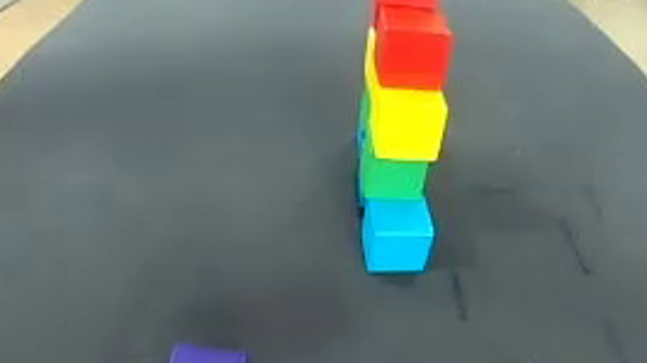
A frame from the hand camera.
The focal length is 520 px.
**Taking image rows numbered from the bottom, is the row of the blue cube at x=397, y=227 minus the row of the yellow cube at x=409, y=120 negative or positive?**
negative

**If the robot must leave behind whichever item appears nearer the bottom of the photo, which of the blue cube at x=397, y=227 or the red cube at x=414, y=45 does it take?**
the red cube

